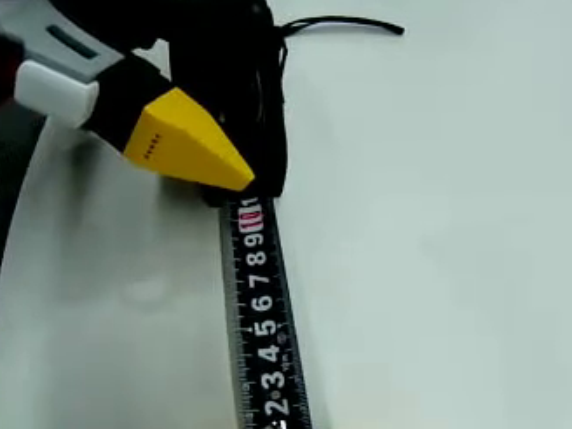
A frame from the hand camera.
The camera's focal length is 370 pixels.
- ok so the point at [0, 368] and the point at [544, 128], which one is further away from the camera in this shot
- The point at [544, 128]
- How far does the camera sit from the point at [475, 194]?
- About 18.2 centimeters
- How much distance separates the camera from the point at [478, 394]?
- About 12.6 centimeters
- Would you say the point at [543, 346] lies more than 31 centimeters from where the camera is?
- No
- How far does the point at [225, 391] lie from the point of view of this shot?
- About 13.4 centimeters
